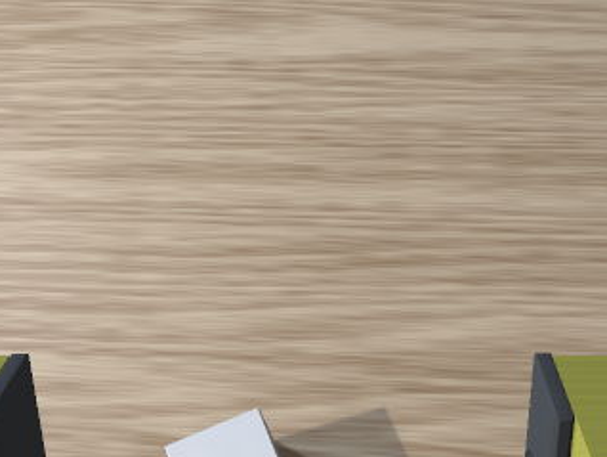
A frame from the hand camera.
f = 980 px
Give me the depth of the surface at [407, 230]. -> 51.3 cm.
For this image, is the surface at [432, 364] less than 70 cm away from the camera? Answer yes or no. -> Yes.
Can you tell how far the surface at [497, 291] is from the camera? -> 48.8 cm.
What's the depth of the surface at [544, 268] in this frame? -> 49.1 cm.
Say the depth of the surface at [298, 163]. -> 54.3 cm.
